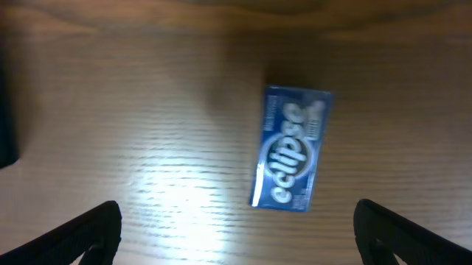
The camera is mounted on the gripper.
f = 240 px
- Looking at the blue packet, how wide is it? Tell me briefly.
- I'd say 3.4cm.
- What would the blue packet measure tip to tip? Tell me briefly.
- 7.5cm or so.
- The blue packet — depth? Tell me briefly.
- 13.3cm.
